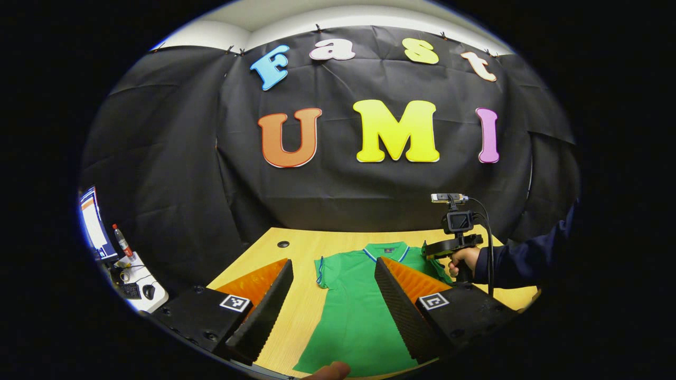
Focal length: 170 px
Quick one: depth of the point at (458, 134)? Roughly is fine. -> about 0.56 m
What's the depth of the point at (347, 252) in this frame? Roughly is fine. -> about 0.59 m
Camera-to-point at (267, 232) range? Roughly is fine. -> about 0.75 m
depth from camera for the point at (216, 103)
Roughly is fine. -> about 0.57 m
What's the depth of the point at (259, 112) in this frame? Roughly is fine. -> about 0.68 m
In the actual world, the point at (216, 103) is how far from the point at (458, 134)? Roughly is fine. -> about 1.16 m
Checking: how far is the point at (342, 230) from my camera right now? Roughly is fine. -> about 0.75 m
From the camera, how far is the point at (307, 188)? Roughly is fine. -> about 0.72 m
